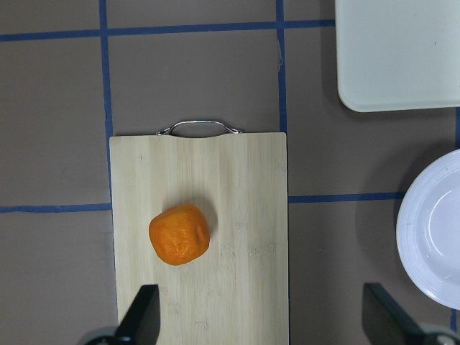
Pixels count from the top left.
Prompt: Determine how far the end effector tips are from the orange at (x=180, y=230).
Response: My estimate: 247 mm.

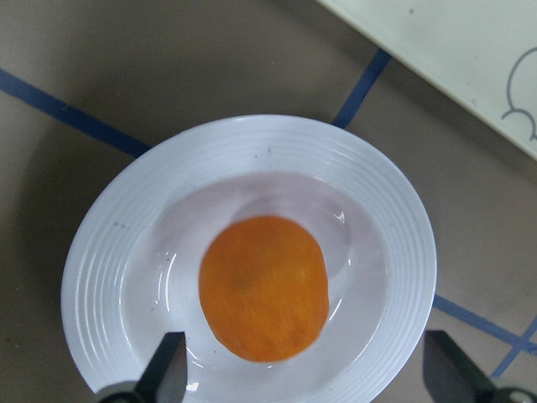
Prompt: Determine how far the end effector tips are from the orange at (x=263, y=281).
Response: My estimate: 72 mm.

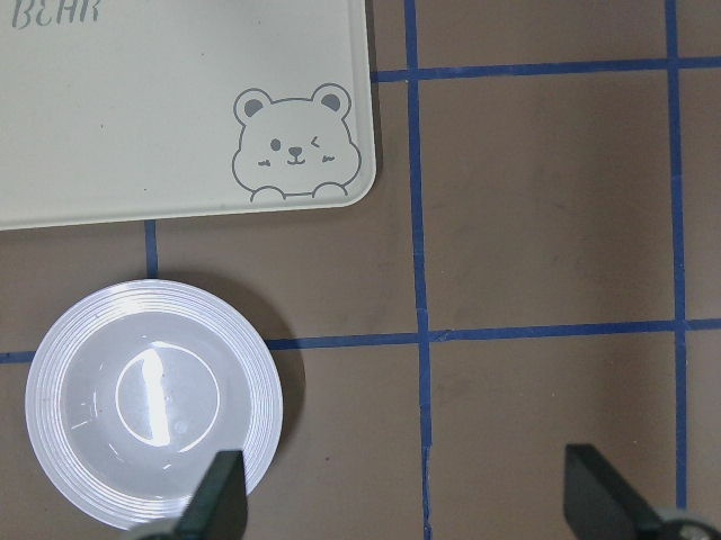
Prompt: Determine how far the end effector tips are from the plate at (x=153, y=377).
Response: My estimate: 378 mm.

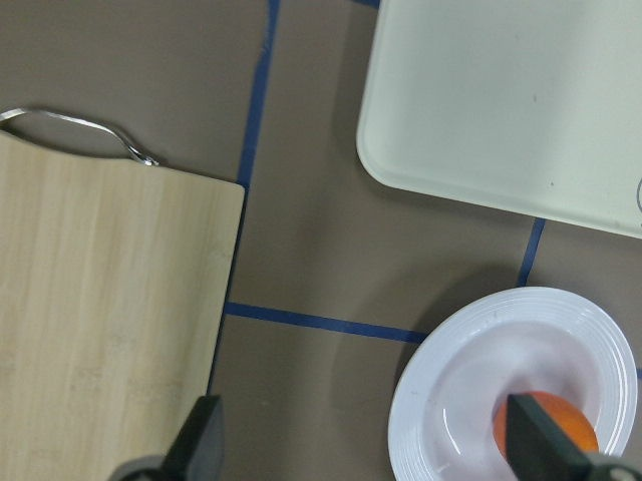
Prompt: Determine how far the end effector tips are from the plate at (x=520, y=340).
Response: My estimate: 294 mm.

